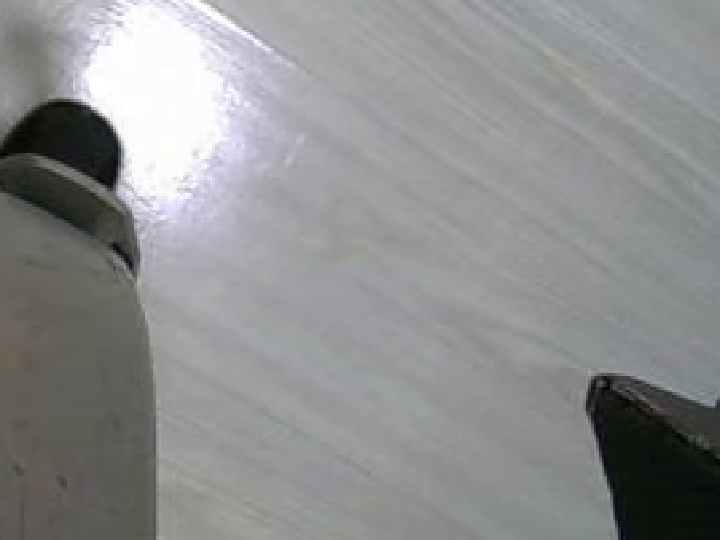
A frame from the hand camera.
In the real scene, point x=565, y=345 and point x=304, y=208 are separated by 17.4 cm, point to point.
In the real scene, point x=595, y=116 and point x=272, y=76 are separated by 18.8 cm, point to point.
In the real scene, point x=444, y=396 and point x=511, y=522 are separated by 8.8 cm, point to point.
